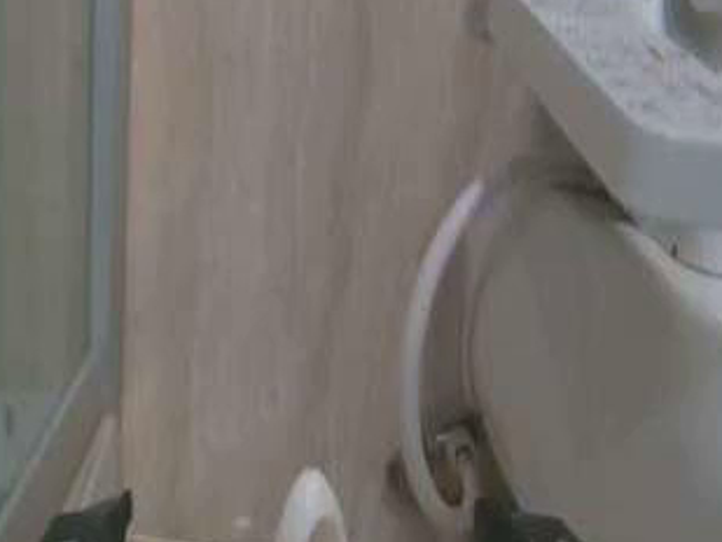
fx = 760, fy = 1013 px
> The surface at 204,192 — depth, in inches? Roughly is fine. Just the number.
29
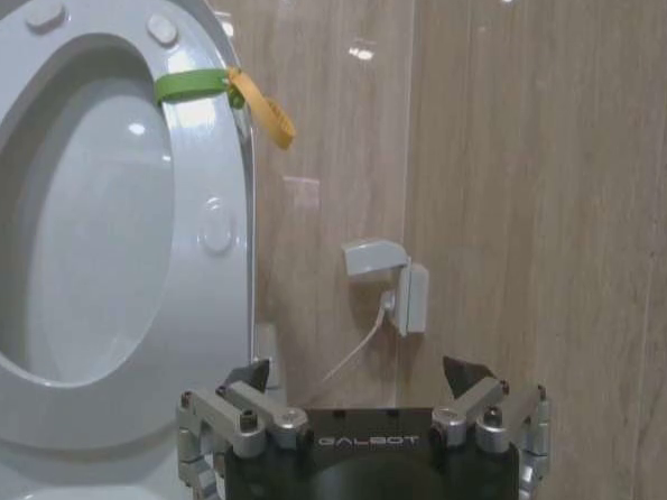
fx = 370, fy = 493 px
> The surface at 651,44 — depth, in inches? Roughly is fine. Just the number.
12
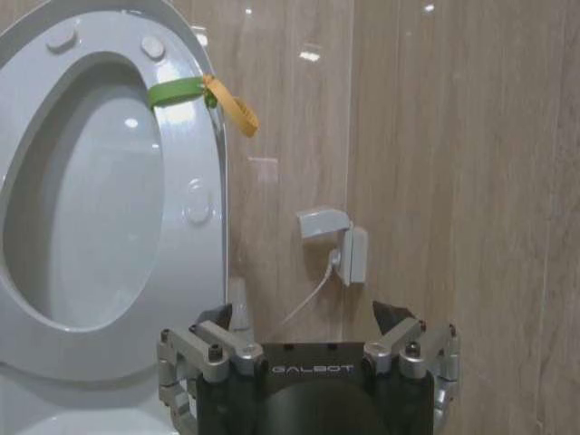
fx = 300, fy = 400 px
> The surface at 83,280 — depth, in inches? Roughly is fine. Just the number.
17
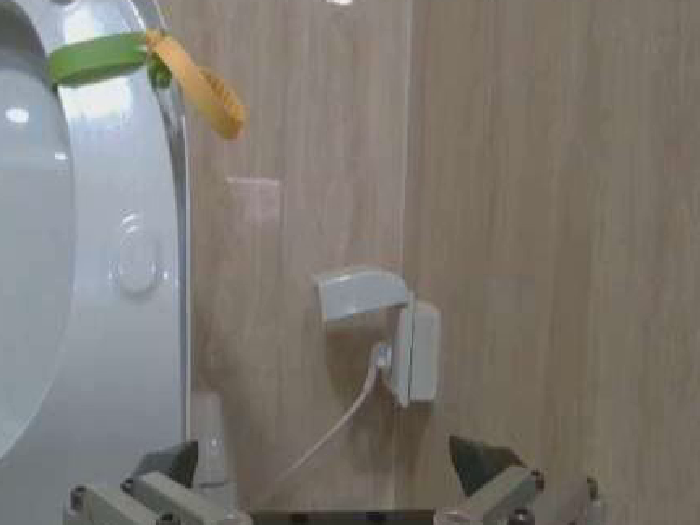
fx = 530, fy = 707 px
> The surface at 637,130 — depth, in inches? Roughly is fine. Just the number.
16
